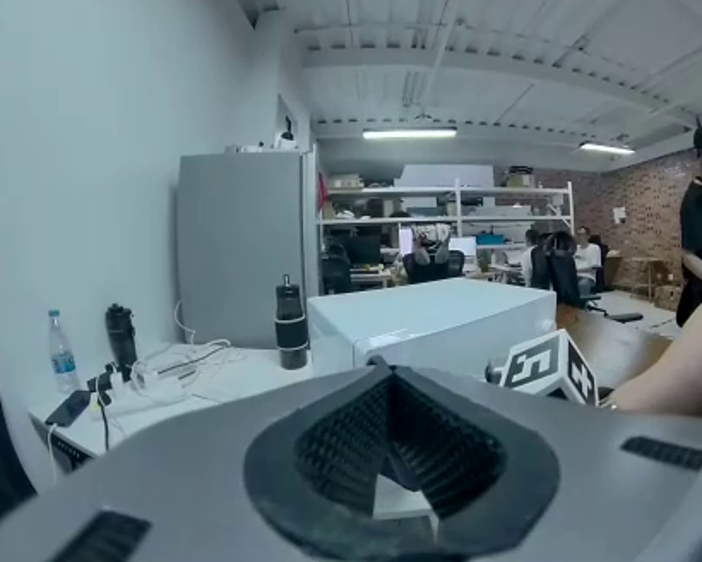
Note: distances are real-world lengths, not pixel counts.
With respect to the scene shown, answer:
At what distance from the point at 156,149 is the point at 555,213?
4.784 m

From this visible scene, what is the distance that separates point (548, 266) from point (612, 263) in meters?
4.137

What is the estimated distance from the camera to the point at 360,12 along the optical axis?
136.5 centimetres

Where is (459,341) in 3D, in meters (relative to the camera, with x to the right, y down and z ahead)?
(0.155, 0.091, 0.355)

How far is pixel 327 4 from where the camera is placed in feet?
4.203

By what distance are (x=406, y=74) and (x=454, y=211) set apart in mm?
1921

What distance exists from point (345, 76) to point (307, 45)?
1.919ft

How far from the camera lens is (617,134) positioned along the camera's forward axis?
2.432m

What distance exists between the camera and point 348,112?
305.7 centimetres

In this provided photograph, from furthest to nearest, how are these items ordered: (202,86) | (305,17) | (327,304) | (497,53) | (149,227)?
(497,53) > (305,17) > (202,86) > (149,227) > (327,304)

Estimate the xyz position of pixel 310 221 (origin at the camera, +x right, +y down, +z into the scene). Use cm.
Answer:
(-15.4, -22.0, 96.3)

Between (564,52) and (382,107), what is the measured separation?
2223mm

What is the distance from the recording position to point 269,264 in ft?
3.200

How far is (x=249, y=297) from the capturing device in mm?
988

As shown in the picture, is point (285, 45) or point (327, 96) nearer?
point (285, 45)

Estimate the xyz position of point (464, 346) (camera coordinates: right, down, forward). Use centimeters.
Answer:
(16.5, 10.1, 36.0)

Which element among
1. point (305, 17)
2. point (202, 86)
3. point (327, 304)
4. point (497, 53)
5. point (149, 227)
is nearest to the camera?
point (327, 304)

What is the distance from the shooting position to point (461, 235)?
3.356 meters

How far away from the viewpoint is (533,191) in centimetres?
305.3

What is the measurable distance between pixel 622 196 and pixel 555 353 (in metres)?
5.678

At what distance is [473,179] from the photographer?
3.794 metres

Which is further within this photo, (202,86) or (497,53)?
(497,53)

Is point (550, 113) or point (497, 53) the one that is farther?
point (550, 113)
